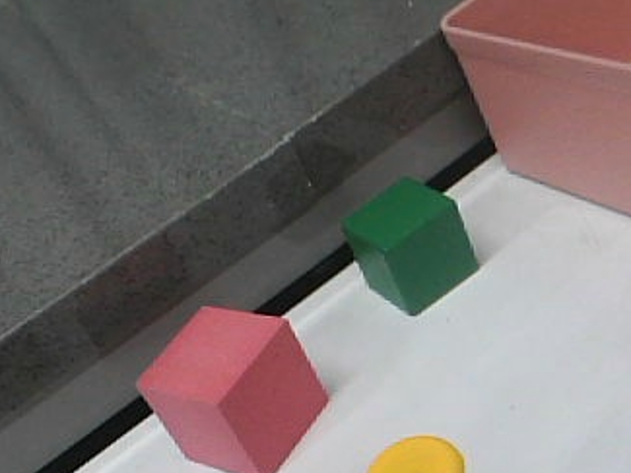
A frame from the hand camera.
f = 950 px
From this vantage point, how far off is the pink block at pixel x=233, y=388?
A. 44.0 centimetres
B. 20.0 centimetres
A
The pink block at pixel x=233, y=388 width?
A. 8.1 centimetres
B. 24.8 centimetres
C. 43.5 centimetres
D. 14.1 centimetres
A
